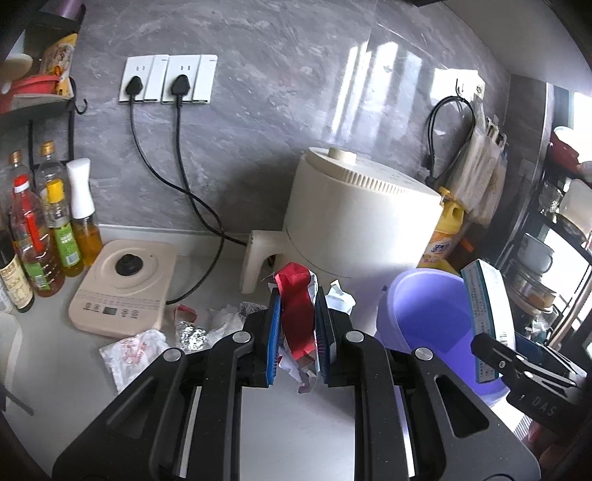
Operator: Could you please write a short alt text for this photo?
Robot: Black robot grippers work over a cluttered kitchen counter beneath a grey marbled wall.
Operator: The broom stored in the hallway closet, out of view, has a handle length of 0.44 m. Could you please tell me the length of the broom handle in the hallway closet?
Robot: The broom handle is 0.44 m long.
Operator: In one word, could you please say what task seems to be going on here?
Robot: Tidying
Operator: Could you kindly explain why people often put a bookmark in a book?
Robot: A bookmark helps them find the page where they stopped reading.
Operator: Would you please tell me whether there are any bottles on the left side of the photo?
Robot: Yes, there are several bottles on the left.
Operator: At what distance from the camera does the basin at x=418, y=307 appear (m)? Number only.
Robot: 0.27
